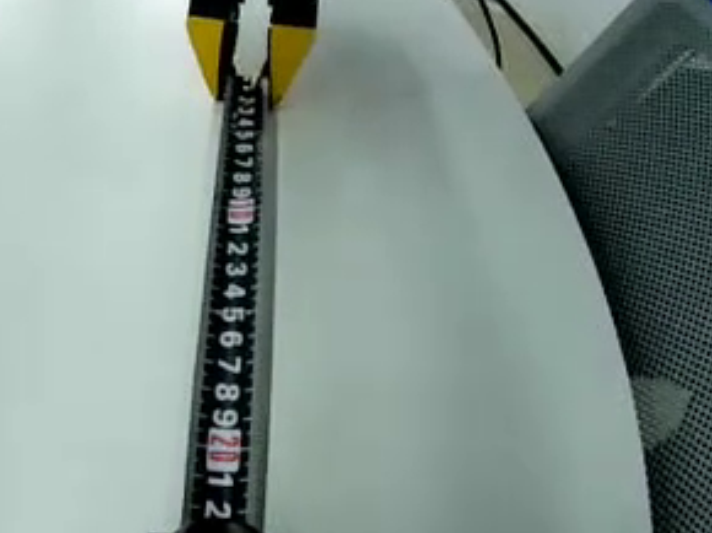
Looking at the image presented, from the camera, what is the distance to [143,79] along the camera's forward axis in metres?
0.29

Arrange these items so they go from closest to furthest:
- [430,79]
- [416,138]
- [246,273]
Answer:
[246,273] < [416,138] < [430,79]

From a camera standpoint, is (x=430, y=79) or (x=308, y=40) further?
(x=430, y=79)

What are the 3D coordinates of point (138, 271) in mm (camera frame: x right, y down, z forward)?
(-88, 0, 200)

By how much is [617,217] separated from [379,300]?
0.19m

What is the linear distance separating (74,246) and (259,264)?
0.08m

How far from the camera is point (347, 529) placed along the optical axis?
163 millimetres

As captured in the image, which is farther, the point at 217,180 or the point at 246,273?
the point at 217,180

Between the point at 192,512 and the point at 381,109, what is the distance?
24.7cm

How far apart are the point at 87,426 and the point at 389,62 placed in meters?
0.30

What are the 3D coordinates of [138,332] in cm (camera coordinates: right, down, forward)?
(-8.2, 2.4, 18.3)

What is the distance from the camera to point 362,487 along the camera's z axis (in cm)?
17.3

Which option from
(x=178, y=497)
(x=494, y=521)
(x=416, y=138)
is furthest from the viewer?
(x=416, y=138)

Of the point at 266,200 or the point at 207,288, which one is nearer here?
the point at 207,288

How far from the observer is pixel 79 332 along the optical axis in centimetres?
17.7

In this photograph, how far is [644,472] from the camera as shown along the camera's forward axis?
0.686 ft

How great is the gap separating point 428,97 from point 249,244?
18.1cm

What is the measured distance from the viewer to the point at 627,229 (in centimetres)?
29.9

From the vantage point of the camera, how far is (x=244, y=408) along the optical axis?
172mm

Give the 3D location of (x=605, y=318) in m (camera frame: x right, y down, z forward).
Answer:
(0.133, 0.020, 0.251)

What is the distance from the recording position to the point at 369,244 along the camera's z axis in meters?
0.24

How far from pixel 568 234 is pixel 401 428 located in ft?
0.52

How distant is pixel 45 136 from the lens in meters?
0.24
